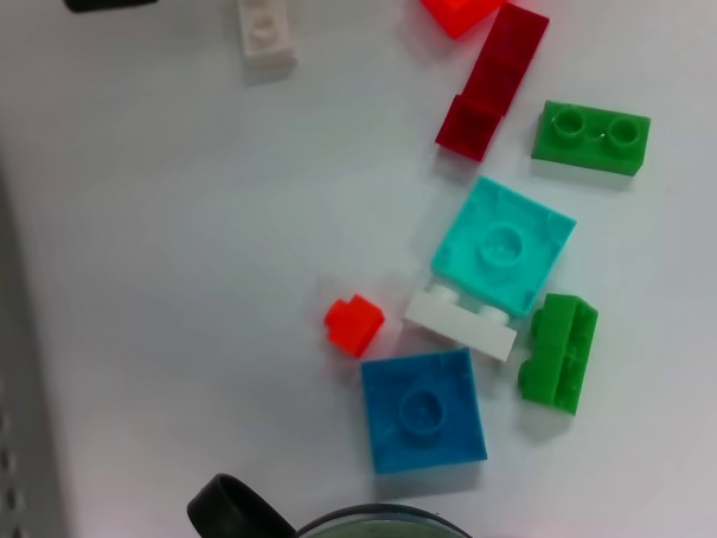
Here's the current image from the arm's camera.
(1) Do you have the blue block in sight? Return a boolean.
Solution: True
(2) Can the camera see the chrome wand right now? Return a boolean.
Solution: False
